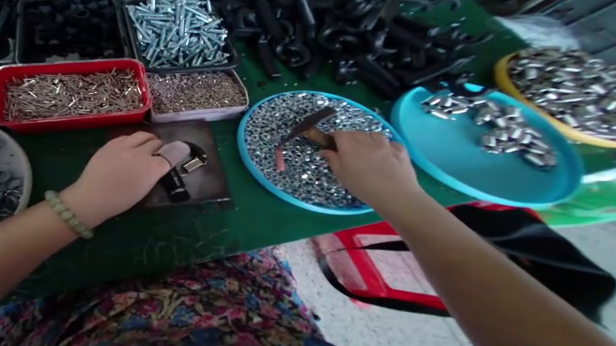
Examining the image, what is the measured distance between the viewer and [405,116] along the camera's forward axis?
60.9 centimetres

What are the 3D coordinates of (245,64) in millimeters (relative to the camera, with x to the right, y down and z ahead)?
(-94, -253, 493)

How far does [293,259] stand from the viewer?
128.5 cm

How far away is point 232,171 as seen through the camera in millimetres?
419

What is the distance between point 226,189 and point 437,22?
2.497 ft

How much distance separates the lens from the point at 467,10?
84.1 centimetres

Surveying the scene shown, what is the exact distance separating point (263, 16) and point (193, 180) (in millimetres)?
404

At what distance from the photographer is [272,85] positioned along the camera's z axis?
1.647 ft

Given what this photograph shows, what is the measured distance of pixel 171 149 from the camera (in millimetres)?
270

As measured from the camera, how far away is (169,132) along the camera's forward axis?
0.37m

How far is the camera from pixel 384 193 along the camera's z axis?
0.38 meters

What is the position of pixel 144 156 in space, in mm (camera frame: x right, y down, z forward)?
(-147, -16, 249)

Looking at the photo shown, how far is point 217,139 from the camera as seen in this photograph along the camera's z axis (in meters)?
0.41

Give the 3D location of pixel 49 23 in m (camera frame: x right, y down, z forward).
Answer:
(-0.374, -0.306, 0.295)

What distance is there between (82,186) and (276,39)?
46.5cm
